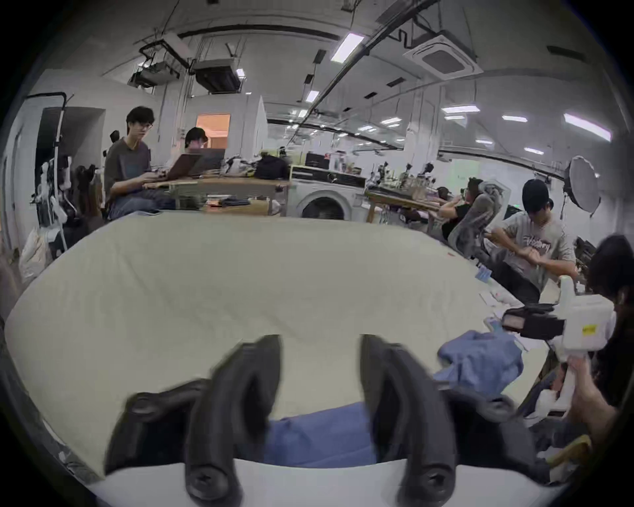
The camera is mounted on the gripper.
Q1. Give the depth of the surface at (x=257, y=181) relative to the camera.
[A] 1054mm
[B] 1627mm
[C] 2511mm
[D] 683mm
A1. [A] 1054mm

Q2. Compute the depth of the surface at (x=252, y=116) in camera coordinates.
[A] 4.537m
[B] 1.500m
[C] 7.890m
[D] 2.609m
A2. [A] 4.537m

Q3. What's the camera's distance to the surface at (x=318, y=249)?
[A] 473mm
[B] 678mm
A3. [B] 678mm

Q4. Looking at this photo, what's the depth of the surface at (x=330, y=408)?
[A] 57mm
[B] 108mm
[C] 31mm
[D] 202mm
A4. [D] 202mm

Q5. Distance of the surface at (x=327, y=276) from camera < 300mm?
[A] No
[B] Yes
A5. [A] No

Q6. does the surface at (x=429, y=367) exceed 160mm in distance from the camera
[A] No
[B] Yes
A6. [B] Yes

